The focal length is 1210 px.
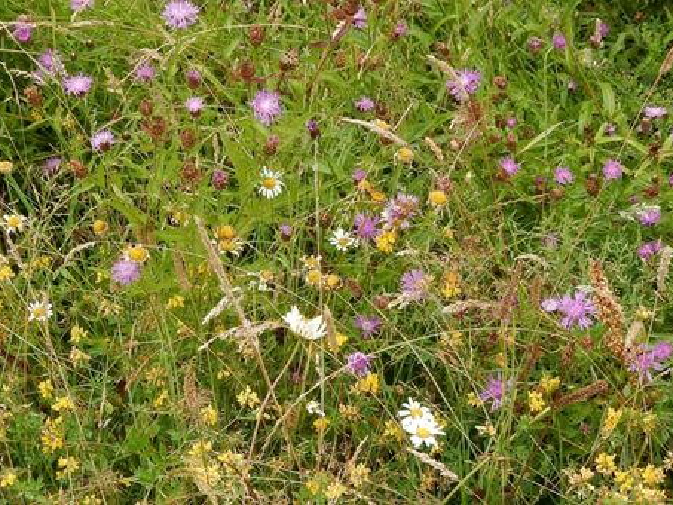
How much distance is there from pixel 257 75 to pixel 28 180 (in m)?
0.59

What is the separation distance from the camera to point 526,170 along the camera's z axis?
8.91ft

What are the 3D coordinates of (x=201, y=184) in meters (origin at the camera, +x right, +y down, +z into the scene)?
(-0.25, -0.13, 2.24)

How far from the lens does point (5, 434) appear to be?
2.08 m

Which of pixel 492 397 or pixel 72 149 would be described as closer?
pixel 492 397

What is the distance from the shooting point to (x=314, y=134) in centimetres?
244

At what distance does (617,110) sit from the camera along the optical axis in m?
2.84

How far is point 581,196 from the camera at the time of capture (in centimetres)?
261

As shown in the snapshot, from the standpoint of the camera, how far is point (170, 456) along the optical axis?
2.05 m

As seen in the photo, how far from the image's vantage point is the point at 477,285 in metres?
2.27

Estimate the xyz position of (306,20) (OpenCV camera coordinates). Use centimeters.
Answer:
(-7, -58, 303)

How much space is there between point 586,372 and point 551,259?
0.27m

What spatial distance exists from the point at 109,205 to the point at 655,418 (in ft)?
3.69

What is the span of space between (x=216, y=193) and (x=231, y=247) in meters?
0.40

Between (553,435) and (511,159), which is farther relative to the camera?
(511,159)

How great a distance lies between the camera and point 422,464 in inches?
83.4

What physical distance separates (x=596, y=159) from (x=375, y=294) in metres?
0.69

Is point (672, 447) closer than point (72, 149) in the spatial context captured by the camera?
Yes

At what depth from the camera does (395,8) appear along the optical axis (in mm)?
2645

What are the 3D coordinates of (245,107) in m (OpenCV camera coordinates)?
(-0.21, -0.33, 2.75)

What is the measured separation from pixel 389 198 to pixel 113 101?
87 cm
